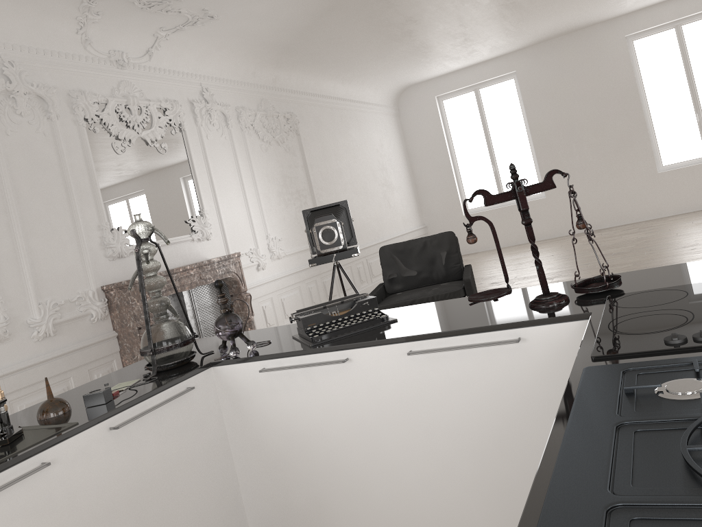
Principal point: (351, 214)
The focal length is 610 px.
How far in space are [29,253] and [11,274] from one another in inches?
9.3

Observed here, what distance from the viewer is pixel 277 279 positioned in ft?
26.2

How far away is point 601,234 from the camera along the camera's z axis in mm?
10918

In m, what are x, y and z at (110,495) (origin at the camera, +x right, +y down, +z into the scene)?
(-0.76, 0.88, 1.91)

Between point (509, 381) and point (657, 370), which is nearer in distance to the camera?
point (657, 370)

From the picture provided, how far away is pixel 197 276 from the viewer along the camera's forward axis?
603 cm

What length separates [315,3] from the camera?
6.96m

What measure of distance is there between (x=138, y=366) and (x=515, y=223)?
35.1ft

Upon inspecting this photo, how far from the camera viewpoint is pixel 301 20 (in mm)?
7419

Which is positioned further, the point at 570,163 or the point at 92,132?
the point at 570,163

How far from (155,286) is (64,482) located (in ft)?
2.83

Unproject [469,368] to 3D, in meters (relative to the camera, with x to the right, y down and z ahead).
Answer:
(0.38, 0.49, 1.95)

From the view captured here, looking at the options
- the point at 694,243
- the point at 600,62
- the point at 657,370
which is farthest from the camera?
the point at 600,62

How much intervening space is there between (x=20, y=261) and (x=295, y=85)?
546 centimetres

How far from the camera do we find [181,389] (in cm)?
226

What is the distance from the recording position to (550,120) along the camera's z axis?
1200cm

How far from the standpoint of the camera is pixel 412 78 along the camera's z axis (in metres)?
12.4

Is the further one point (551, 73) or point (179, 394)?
point (551, 73)

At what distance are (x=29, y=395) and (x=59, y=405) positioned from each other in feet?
10.3

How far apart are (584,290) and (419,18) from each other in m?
7.16

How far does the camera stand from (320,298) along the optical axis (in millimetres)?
8858

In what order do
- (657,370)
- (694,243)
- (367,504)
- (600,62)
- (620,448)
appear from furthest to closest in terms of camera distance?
(600,62) > (694,243) > (367,504) > (657,370) > (620,448)

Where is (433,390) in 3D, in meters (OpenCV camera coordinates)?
(0.27, 0.58, 2.01)
